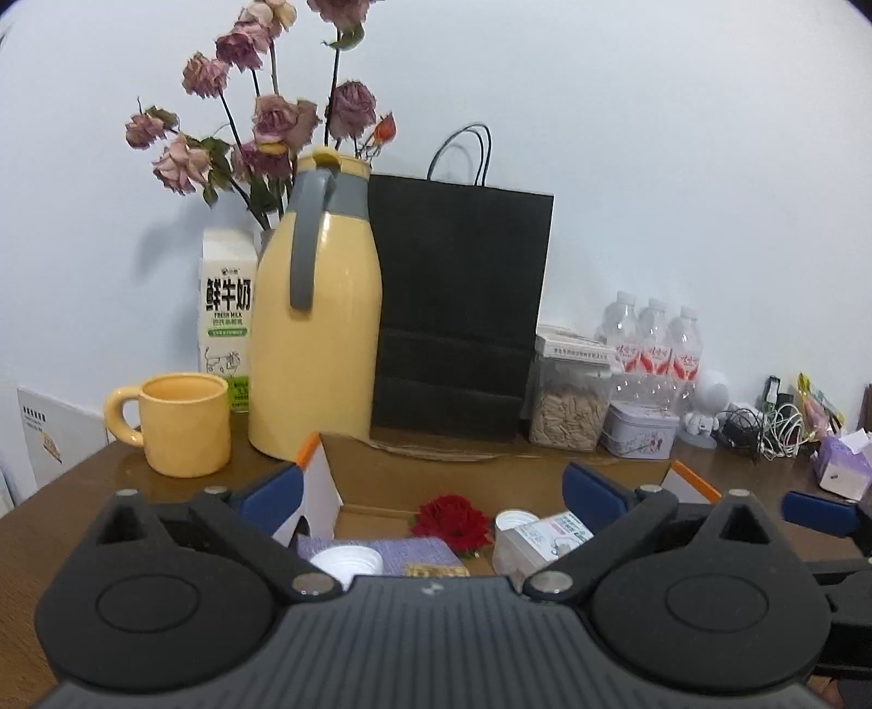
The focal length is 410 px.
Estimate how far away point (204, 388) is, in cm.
37.4
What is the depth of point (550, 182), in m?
0.57
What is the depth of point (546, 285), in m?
0.61
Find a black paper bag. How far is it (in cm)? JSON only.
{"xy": [458, 317], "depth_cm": 50.9}
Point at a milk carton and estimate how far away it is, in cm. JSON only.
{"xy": [226, 322], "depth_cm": 45.3}
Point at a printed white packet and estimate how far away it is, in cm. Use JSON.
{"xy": [556, 532], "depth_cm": 25.3}
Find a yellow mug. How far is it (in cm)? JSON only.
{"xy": [183, 426], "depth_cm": 31.0}
